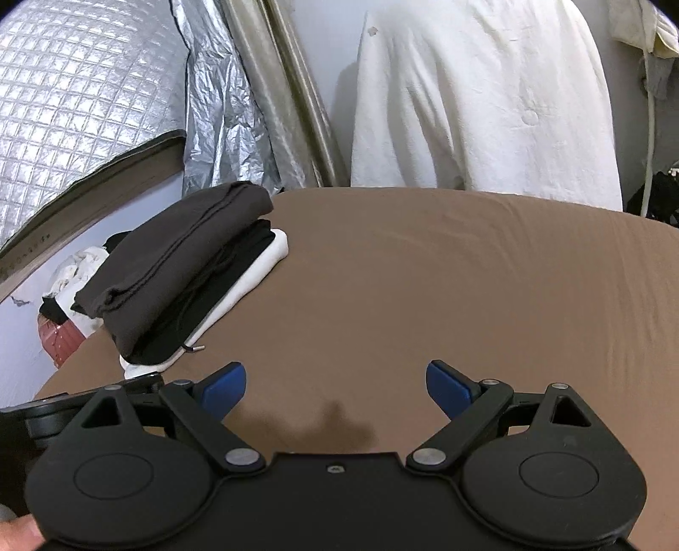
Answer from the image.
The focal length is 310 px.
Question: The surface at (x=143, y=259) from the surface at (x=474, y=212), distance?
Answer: 20 in

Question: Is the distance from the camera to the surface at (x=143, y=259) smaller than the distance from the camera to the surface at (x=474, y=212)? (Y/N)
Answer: Y

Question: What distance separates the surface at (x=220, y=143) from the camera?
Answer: 42 in

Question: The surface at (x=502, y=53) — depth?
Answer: 20 in

